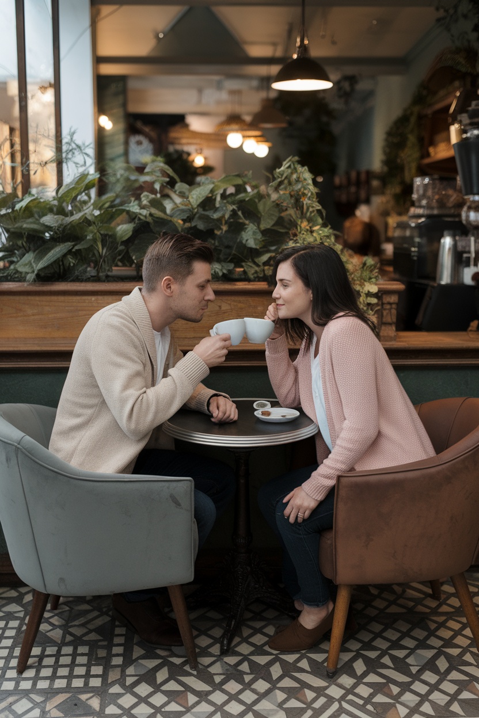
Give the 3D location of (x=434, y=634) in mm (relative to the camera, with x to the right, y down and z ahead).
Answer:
(651, 920, 2330)

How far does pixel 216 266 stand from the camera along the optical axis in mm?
2875

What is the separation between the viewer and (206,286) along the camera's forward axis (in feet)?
7.44

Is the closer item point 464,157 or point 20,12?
point 464,157

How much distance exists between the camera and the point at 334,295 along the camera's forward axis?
7.09ft

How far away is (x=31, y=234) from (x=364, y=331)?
1531 mm

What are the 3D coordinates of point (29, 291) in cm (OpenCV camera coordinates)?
(-82, -26, 272)

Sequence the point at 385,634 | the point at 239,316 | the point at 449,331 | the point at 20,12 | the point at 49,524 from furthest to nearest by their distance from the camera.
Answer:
the point at 20,12
the point at 449,331
the point at 239,316
the point at 385,634
the point at 49,524

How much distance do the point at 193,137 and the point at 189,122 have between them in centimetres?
17

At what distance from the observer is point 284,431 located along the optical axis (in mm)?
2133

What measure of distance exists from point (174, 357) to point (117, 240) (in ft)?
2.31

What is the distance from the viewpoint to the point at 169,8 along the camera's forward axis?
7.05 meters

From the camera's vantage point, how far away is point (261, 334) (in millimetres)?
2234

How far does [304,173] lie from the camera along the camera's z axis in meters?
2.93

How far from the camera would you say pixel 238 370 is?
8.89 ft

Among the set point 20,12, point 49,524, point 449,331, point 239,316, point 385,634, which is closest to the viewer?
point 49,524

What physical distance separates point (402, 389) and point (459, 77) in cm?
455

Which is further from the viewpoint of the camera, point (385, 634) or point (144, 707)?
point (385, 634)

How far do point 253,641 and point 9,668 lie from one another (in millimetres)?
765

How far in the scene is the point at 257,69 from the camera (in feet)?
25.5

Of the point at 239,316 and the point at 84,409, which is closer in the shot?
the point at 84,409

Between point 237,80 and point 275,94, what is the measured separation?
45 cm

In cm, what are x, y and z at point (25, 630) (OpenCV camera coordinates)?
(-70, 89, 229)
